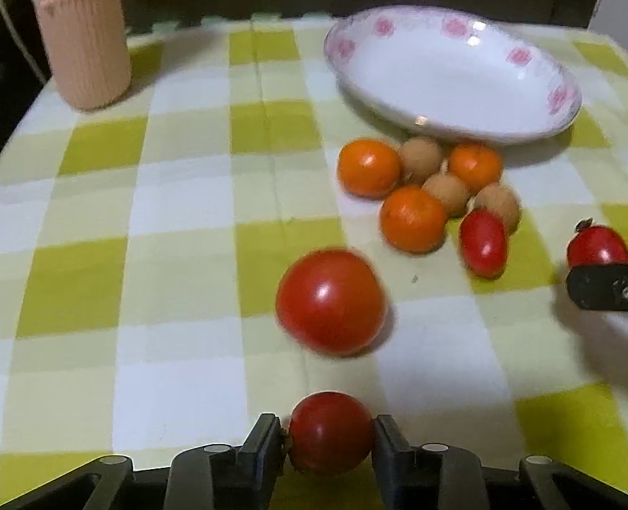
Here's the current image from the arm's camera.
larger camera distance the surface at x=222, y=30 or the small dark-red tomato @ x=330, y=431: the surface at x=222, y=30
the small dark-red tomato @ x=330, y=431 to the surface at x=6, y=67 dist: 381 mm
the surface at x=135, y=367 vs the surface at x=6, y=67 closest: the surface at x=135, y=367
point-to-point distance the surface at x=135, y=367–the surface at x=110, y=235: 79 mm
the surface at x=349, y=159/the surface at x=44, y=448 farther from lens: the surface at x=349, y=159
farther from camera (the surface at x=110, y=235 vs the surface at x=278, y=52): the surface at x=278, y=52
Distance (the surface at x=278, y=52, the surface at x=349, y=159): 164 mm
